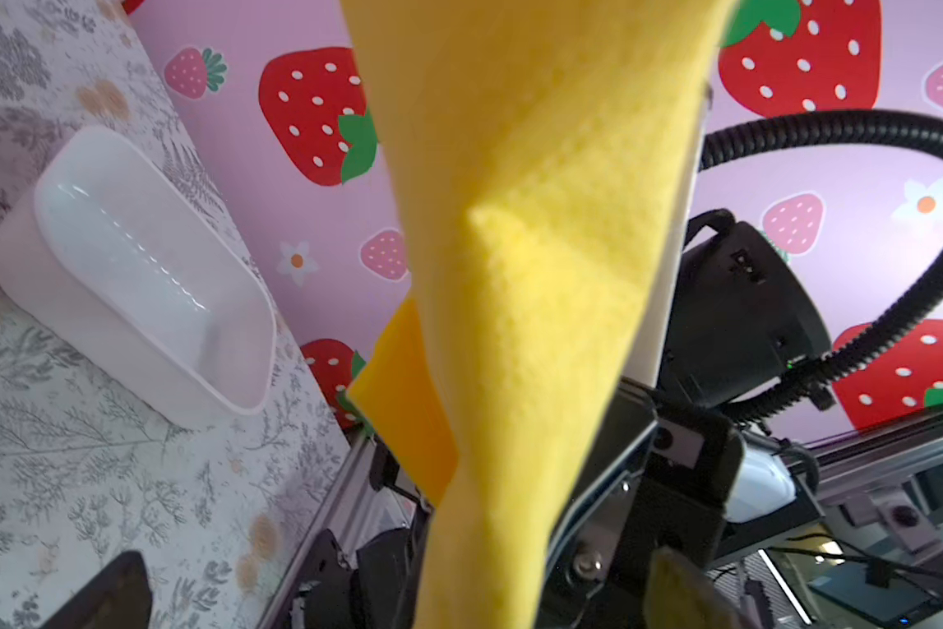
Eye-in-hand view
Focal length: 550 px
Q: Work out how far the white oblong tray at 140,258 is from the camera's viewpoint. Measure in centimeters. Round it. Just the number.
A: 52
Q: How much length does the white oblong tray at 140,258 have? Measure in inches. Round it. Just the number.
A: 10
